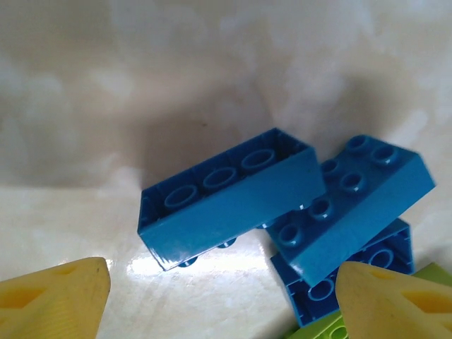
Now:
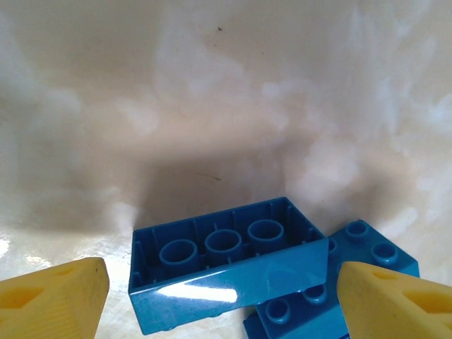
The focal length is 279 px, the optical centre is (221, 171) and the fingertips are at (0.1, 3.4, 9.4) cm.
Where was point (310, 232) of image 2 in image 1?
[298, 147]
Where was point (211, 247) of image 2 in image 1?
[208, 184]
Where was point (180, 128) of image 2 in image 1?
[154, 84]
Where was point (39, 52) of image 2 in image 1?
[11, 46]
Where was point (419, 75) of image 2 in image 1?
out of view
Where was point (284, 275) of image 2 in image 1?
[280, 191]
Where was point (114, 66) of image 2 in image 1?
[78, 40]
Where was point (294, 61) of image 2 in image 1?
out of view
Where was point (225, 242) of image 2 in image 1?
[221, 177]
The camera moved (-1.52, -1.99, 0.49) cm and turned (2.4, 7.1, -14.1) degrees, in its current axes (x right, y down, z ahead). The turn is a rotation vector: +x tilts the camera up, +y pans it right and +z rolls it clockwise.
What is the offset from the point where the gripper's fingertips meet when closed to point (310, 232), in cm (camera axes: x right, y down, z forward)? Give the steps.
Match in image 1: (298, 147)
Lens distortion: small
Without the rotation = (298, 147) rotated by (-2.4, -7.1, 14.1) degrees = (264, 174)
Parallax in y = 174 − 232 = -58 px
Pixels from centre = 174 − 171 = 3 px
Depth = (focal length × move down − pixels from centre × move ahead) / parallax = (279 × (-1.99) − 3 × 0.49) / (-58) = (-555.21 − 1.47) / (-58) = -556.68 / (-58) = 9.6 cm
Right of the camera = (x − centre x) × depth / focal length = (310 − 221) × 9.6 / 279 = 3.1 cm
Down from the camera = (y − centre y) × depth / focal length = (232 − 171) × 9.6 / 279 = 2.1 cm
From the fingertips = (right, down, depth) − fingertips = (3.1, 2.1, 9.6) − (0.1, 3.4, 9.4) = (3.0, -1.3, 0.2) cm
If I closed now, would that point be between the fingertips? maybe
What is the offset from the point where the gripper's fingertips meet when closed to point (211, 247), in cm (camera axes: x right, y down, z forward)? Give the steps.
Match in image 1: (208, 184)
Lens distortion: small
Without the rotation = (208, 184) rotated by (-2.4, -7.1, 14.1) degrees = (169, 188)
Parallax in y = 188 − 247 = -59 px
Pixels from centre = 188 − 171 = 17 px
Depth = (focal length × move down − pixels from centre × move ahead) / parallax = (279 × (-1.99) − 17 × 0.49) / (-59) = (-555.21 − 8.33) / (-59) = -563.54 / (-59) = 9.6 cm
Right of the camera = (x − centre x) × depth / focal length = (211 − 221) × 9.6 / 279 = -0.3 cm
Down from the camera = (y − centre y) × depth / focal length = (247 − 171) × 9.6 / 279 = 2.6 cm
From the fingertips = (right, down, depth) − fingertips = (-0.3, 2.6, 9.6) − (0.1, 3.4, 9.4) = (-0.4, -0.8, 0.2) cm
If I closed now, would that point be between the fingertips? maybe
